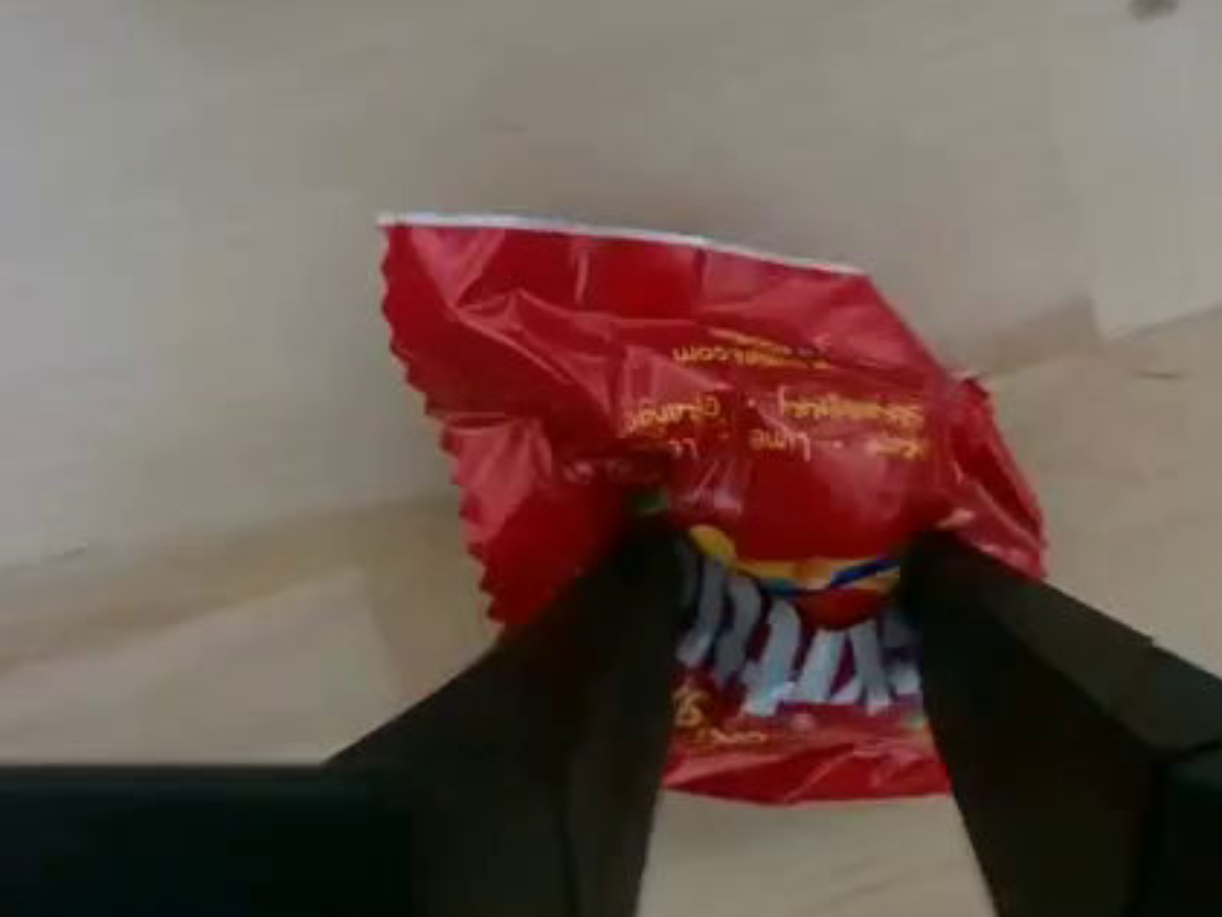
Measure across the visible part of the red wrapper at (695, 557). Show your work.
Actual span ≈ 5.7 cm
Edges: (673, 787), (727, 247)
Span in the image = √((727 - 673)² + (787 - 247)²) = 543 px
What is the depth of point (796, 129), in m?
0.100
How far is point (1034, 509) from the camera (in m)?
0.101
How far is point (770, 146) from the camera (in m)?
0.100
